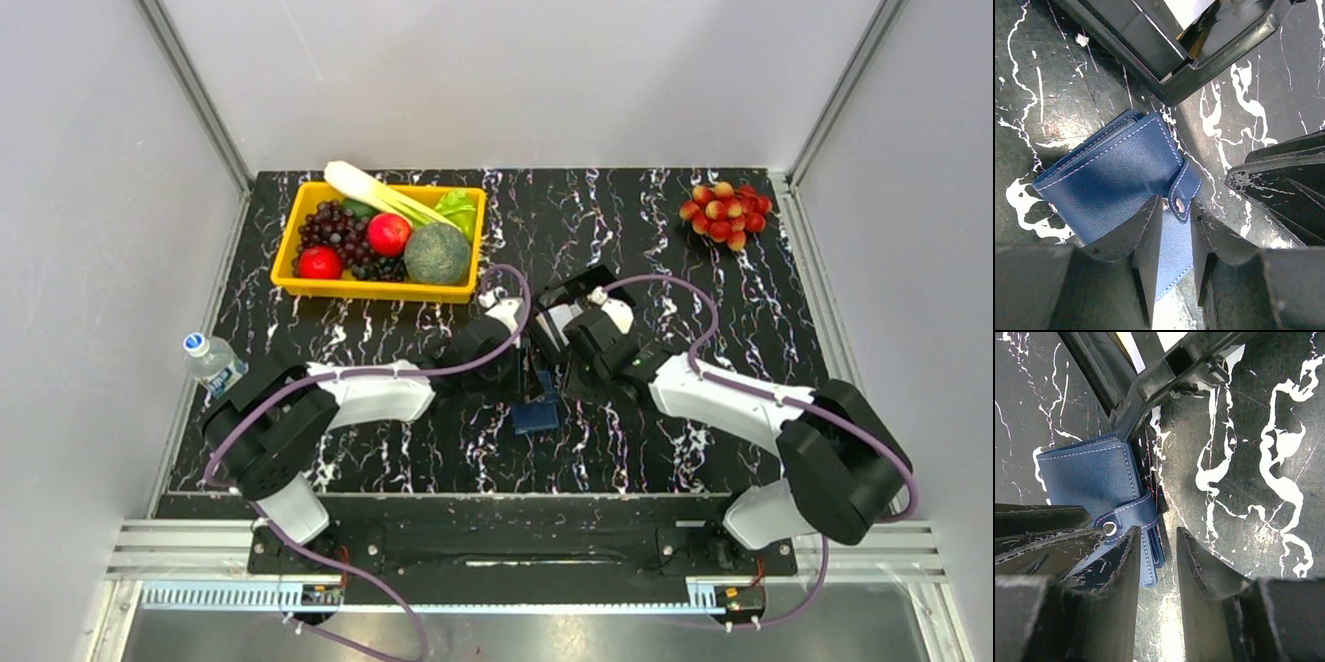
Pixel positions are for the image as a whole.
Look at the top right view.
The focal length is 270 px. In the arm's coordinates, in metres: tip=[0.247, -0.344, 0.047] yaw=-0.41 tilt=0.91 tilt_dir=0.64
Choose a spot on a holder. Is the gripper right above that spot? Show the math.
Holder: at (1113, 181)
Where the gripper would land: (1170, 200)
Error right in the image: about -0.029 m
Error up in the image: about 0.012 m
Image right, in the arm's axes = (cos(yaw), sin(yaw)) = (cos(-0.41), sin(-0.41)) = (0.917, -0.399)
Image up, in the arm's axes = (-sin(yaw), cos(yaw)) = (0.399, 0.917)
Move = error right * image right + error up * image up = -0.029 * (0.917, -0.399) + 0.012 * (0.399, 0.917) = (-0.022, 0.023) m
Goal = tip + move = (0.247, -0.344) + (-0.022, 0.023) = (0.225, -0.321) m
Distance to move = sqrt((-0.022)^2 + 0.023^2) = 0.032 m
Lined up (within 0.02 m)? 0.032 >= 0.02, so no
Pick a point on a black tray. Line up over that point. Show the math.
Black tray: at (1233, 56)
Where the gripper would land: (1170, 200)
Error right in the image: about 0.012 m
Error up in the image: about 0.074 m
Image right, in the arm's axes = (cos(yaw), sin(yaw)) = (cos(-0.41), sin(-0.41)) = (0.917, -0.399)
Image up, in the arm's axes = (-sin(yaw), cos(yaw)) = (0.399, 0.917)
Move = error right * image right + error up * image up = 0.012 * (0.917, -0.399) + 0.074 * (0.399, 0.917) = (0.041, 0.063) m
Goal = tip + move = (0.247, -0.344) + (0.041, 0.063) = (0.288, -0.281) m
Distance to move = sqrt(0.041^2 + 0.063^2) = 0.075 m
Already lined up (within 0.02 m)? 0.075 >= 0.02, so no
